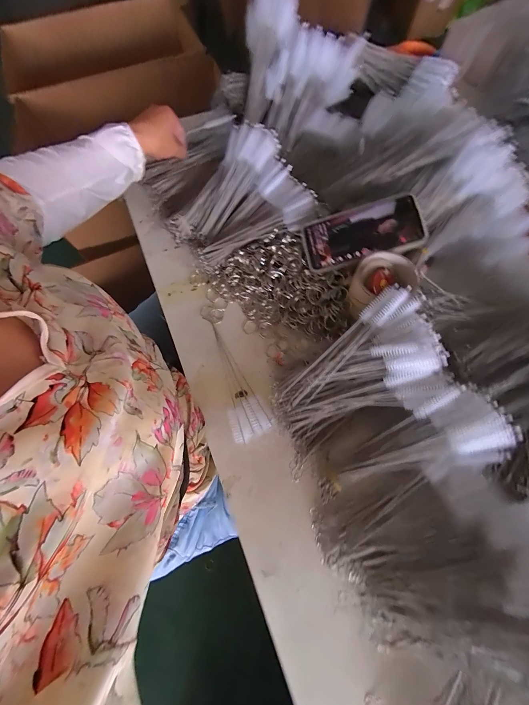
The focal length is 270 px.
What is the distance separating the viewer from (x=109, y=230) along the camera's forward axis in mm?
824

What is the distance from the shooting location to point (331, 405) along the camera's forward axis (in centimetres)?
33.0

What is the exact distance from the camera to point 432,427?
0.968 ft

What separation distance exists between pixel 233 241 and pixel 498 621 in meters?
0.53

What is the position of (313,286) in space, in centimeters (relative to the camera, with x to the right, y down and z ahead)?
(7.5, -10.1, 40.7)

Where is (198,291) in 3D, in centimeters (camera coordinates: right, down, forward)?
(-11.1, -10.2, 44.5)

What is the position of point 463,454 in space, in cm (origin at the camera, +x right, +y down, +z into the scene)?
(21.1, 10.8, 28.2)

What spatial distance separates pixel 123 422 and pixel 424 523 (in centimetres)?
33.2

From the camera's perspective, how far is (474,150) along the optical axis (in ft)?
1.12

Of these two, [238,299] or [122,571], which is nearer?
[122,571]

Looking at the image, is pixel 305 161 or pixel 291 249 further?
pixel 305 161

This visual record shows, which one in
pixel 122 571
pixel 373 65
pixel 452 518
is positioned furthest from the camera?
pixel 373 65

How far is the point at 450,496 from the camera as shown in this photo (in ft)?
0.98

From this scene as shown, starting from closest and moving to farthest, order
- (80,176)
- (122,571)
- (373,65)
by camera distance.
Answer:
1. (122,571)
2. (80,176)
3. (373,65)

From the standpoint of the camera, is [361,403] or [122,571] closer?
[122,571]

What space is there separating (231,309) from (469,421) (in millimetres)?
341

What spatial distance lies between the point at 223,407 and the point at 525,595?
1.148ft

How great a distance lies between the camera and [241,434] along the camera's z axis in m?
0.36

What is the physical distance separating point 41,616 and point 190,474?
8.27 inches

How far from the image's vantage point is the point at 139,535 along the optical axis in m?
0.18

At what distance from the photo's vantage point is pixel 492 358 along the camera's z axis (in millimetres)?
344

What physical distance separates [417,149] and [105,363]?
491 mm

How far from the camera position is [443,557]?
27.6 centimetres
